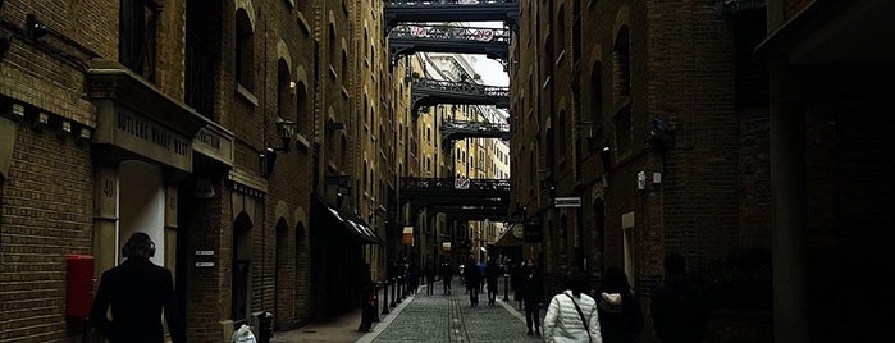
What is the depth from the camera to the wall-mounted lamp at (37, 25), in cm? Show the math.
Opposite edges: (26, 15), (47, 35)
Real size parallel to the image plane ≈ 21.8 cm
Size in pixels = √((47 - 26)² + (35 - 15)²) = 29 px
Focal length ≈ 960 px
Depth = focal length × real size / size in pixels = 960 × 21.8 / 29 = 721.7 cm
